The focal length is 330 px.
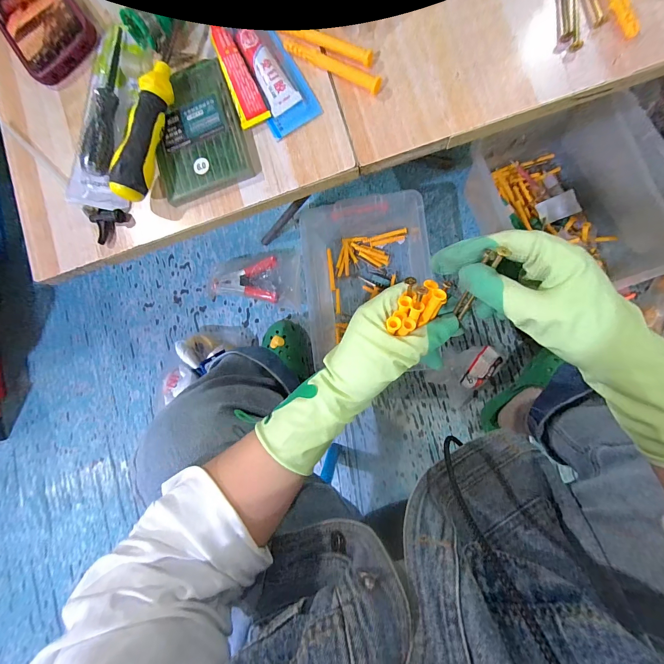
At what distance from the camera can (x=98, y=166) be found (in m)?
0.300

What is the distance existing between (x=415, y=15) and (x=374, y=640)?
0.456 m

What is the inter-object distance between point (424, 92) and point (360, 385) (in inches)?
10.19

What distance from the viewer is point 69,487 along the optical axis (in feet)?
2.855

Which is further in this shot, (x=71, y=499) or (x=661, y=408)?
(x=71, y=499)

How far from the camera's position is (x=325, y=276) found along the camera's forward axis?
746 mm

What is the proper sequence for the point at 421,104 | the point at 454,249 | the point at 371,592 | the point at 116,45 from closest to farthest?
1. the point at 371,592
2. the point at 454,249
3. the point at 421,104
4. the point at 116,45

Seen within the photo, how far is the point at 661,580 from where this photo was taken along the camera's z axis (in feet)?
0.846

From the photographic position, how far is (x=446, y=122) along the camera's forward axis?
278mm

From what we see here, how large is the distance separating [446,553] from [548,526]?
0.509 ft

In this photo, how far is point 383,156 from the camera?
0.285 m

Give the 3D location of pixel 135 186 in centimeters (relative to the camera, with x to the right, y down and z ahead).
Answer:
(-17.2, -12.8, 28.6)

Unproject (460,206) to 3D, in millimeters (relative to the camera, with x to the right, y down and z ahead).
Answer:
(283, -276, 718)

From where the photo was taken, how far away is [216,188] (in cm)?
30.2

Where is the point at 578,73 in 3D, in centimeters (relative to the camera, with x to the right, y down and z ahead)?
(20.2, -21.1, 26.7)

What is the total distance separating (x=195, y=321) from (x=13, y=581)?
876 millimetres

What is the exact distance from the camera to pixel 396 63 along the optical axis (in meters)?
0.287

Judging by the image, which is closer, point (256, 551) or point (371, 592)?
point (371, 592)

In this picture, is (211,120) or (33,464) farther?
(33,464)

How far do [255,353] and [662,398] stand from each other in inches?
19.59

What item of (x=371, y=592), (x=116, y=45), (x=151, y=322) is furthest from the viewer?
(x=151, y=322)

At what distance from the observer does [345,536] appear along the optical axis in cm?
28.5

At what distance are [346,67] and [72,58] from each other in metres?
0.276
